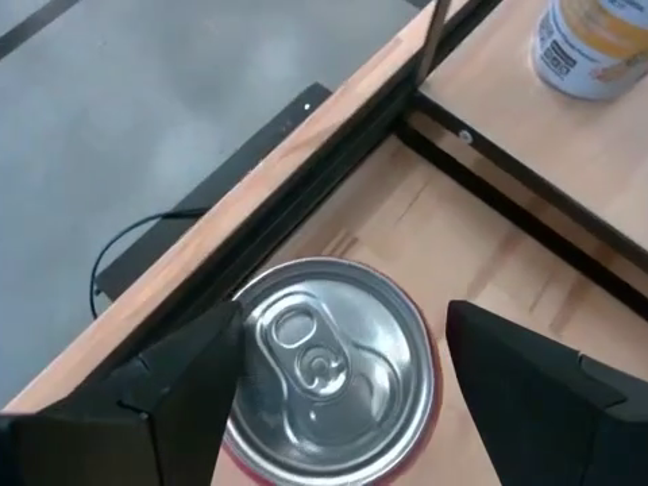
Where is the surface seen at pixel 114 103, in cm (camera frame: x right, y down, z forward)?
(-58.2, -38.7, 118.8)

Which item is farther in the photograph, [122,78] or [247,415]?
[122,78]

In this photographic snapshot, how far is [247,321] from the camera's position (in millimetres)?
107

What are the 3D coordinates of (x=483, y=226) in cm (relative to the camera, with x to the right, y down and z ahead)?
(8.8, -0.9, 24.4)

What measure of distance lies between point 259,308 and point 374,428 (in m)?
0.04

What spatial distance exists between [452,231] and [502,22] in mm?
111

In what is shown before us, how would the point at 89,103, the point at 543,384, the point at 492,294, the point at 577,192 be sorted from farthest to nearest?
the point at 89,103
the point at 492,294
the point at 577,192
the point at 543,384

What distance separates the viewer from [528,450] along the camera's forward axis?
76mm

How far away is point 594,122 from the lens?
0.21 metres

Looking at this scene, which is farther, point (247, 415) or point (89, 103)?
point (89, 103)

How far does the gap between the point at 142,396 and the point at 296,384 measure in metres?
0.05

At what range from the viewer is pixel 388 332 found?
0.10m

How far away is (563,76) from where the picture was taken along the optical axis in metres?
0.21

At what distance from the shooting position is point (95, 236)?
1.06 m

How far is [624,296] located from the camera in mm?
230

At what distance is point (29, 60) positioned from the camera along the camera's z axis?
1216 millimetres

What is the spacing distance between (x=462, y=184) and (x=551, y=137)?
0.169ft

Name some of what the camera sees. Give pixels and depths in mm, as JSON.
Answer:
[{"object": "silver pull-tab lid", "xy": [331, 363], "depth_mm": 103}]
